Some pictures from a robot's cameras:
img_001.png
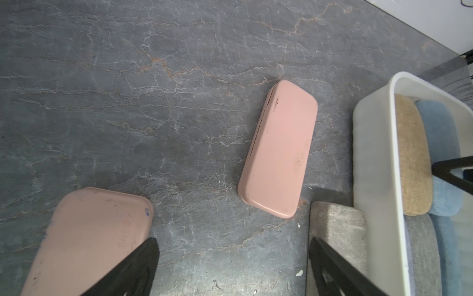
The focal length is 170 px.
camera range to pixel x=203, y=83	21.7cm
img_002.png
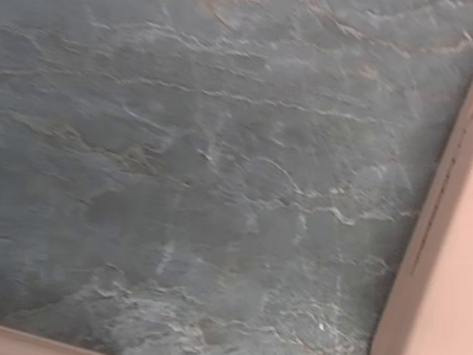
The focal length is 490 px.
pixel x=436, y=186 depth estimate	21.5cm
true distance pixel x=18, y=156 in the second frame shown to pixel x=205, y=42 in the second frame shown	8.0cm
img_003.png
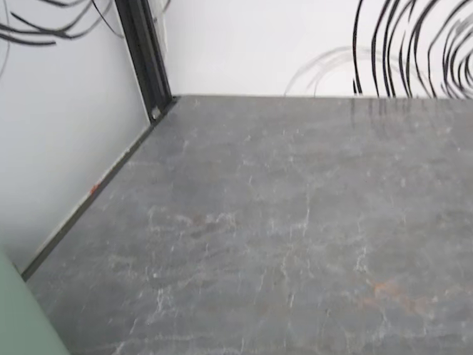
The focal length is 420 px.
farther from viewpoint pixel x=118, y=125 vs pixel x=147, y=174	Pixel x=118, y=125
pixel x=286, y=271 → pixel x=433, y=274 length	10.2cm
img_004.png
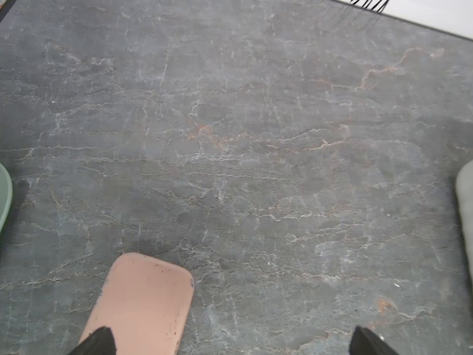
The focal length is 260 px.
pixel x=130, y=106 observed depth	29.6cm
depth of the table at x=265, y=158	29.7cm
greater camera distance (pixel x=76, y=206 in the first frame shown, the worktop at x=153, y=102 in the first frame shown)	The worktop at x=153, y=102 in the first frame shown
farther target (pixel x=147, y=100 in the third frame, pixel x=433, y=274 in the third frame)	Pixel x=147, y=100 in the third frame
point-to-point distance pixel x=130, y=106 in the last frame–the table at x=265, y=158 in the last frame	16.3cm
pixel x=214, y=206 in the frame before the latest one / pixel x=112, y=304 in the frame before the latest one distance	11.5cm
